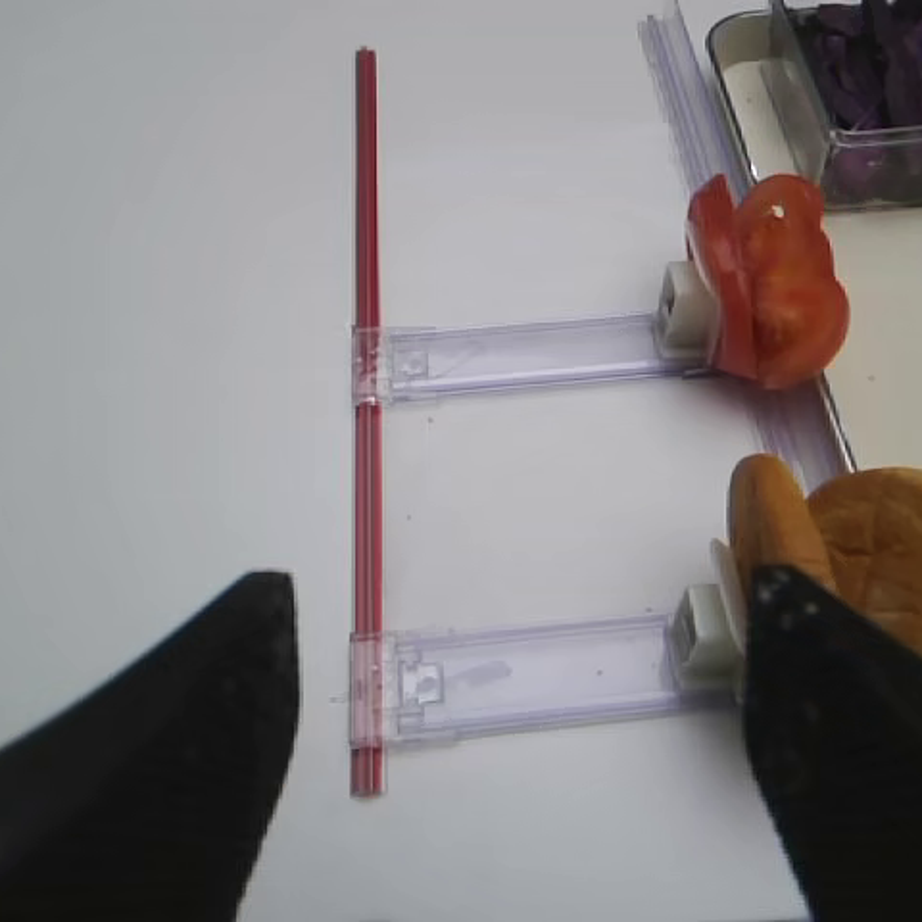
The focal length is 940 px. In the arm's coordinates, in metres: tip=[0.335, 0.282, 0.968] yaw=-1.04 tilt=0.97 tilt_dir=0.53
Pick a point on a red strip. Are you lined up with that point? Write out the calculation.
Red strip: at (365, 759)
Spot straight below the gripper: (513, 883)
Error right in the image ≈ -0.049 m
Error up in the image ≈ 0.038 m
Image right, in the arm's axes = (cos(yaw), sin(yaw)) = (cos(-1.04), sin(-1.04)) = (0.506, -0.862)
Image up, in the arm's axes = (-sin(yaw), cos(yaw)) = (0.862, 0.506)
Move = error right × image right + error up × image up = -0.049 × (0.506, -0.862) + 0.038 × (0.862, 0.506) = (0.008, 0.061) m
Goal = tip + move = (0.335, 0.282) + (0.008, 0.061) = (0.343, 0.343) m
Length of the move = √(0.008² + 0.061²) = 0.062 m
Lined up (within 0.02 m)? 0.062 ≥ 0.02, so no
